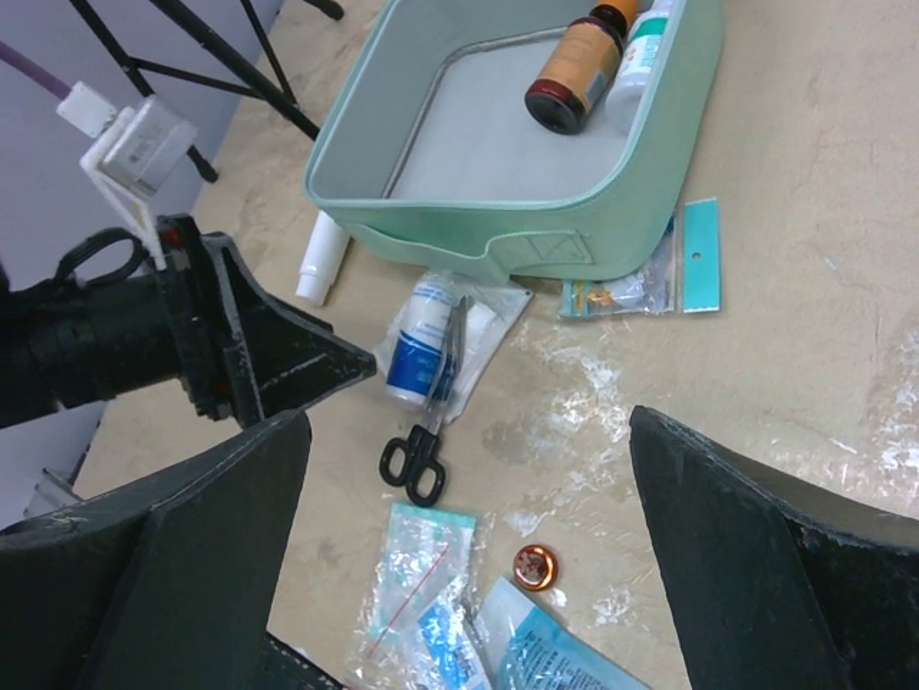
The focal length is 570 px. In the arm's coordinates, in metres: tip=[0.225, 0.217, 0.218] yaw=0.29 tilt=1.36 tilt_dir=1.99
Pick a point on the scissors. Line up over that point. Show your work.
Scissors: at (420, 449)
Spot straight below the gripper: (668, 522)
Offset right in the image ≈ -0.156 m
Offset up in the image ≈ 0.060 m
Image right, in the arm's axes = (cos(yaw), sin(yaw)) = (cos(0.29), sin(0.29)) = (0.958, 0.286)
Image up, in the arm's axes = (-sin(yaw), cos(yaw)) = (-0.286, 0.958)
Move = offset right × image right + offset up × image up = -0.156 × (0.958, 0.286) + 0.060 × (-0.286, 0.958) = (-0.167, 0.013) m
New position = tip + move = (0.225, 0.217) + (-0.167, 0.013) = (0.058, 0.230) m
Length of the move = √((-0.167)² + 0.013²) = 0.168 m
Lined up already (within 0.02 m)? 0.168 ≥ 0.02, so no
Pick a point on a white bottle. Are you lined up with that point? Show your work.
White bottle: at (633, 75)
Spot straight below the gripper: (668, 522)
Offset right in the image ≈ 0.035 m (measured in the arm's xy plane; from this camera angle, the point appears left of the landing spot)
Offset up in the image ≈ 0.250 m
Image right, in the arm's axes = (cos(yaw), sin(yaw)) = (cos(0.29), sin(0.29)) = (0.958, 0.286)
Image up, in the arm's axes = (-sin(yaw), cos(yaw)) = (-0.286, 0.958)
Move = offset right × image right + offset up × image up = 0.035 × (0.958, 0.286) + 0.250 × (-0.286, 0.958) = (-0.038, 0.250) m
New position = tip + move = (0.225, 0.217) + (-0.038, 0.250) = (0.187, 0.467) m
Length of the move = √((-0.038)² + 0.250²) = 0.253 m
Lined up (within 0.02 m)? 0.253 ≥ 0.02, so no
